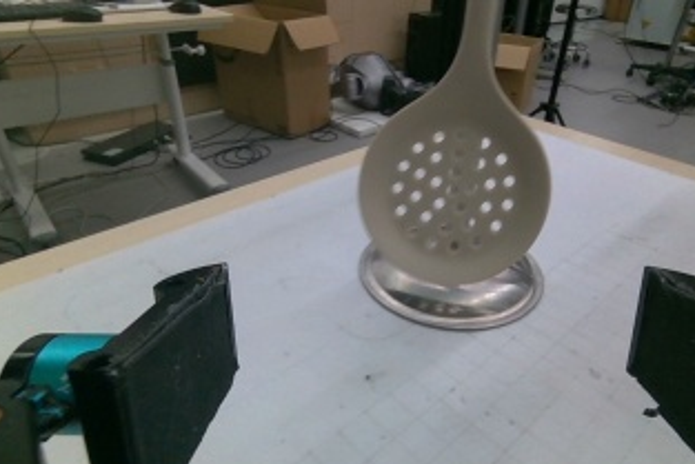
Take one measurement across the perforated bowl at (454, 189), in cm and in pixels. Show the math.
Physical size ≈ 9.0 cm
Opposite edges: (408, 107), (547, 202)
Apparent size = √((547 - 408)² + (202 - 107)²) = 168 px
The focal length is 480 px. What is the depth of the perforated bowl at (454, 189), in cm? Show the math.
Depth = focal length · physical size / apparent size = 480 · 9.0 / 168 = 25.7 cm
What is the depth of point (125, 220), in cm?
164.8
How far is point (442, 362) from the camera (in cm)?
31.4
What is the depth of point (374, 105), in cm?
255.2
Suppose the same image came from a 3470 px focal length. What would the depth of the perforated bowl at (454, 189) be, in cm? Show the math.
Depth = focal length · physical size / apparent size = 3470 · 9.0 / 168 = 185.9 cm
